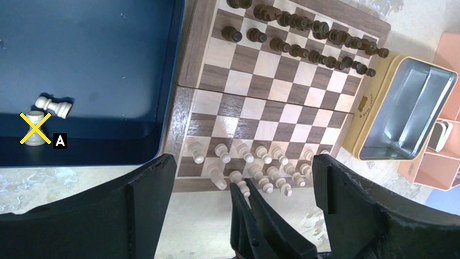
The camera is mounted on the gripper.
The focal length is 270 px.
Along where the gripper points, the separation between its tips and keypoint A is 7.9 centimetres.
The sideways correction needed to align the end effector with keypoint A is 20.9 centimetres left.
